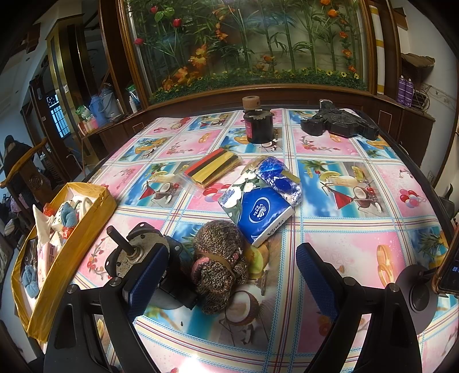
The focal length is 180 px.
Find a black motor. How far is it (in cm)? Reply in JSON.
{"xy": [135, 252], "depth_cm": 12.1}
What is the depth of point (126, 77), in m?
1.12
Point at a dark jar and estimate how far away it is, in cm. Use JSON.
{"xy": [257, 123], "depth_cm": 30.4}
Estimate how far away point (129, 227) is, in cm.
22.3
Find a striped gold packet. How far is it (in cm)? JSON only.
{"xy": [213, 167], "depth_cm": 25.9}
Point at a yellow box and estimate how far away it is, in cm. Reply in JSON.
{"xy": [97, 200], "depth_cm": 22.0}
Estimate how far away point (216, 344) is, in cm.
10.7
